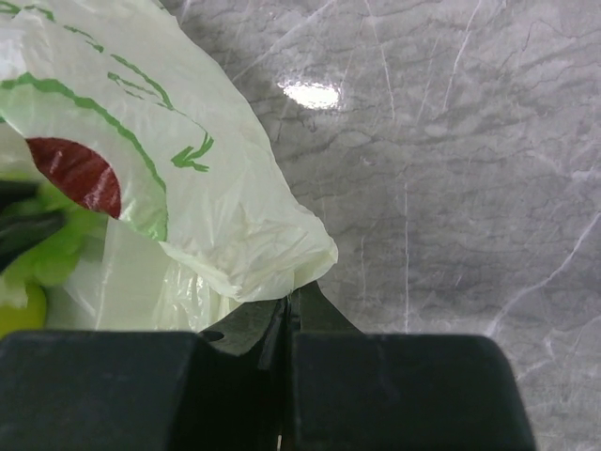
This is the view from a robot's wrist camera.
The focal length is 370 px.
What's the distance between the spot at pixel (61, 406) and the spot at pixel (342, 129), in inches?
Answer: ~6.8 in
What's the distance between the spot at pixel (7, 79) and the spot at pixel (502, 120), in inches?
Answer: ~7.3 in
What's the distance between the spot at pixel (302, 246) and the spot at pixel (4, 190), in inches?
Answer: ~6.2 in
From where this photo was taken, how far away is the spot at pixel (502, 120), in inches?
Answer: It's 6.6 in away.
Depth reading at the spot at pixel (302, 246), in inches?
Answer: That's 5.1 in.
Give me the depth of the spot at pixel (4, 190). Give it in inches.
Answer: That's 7.0 in.
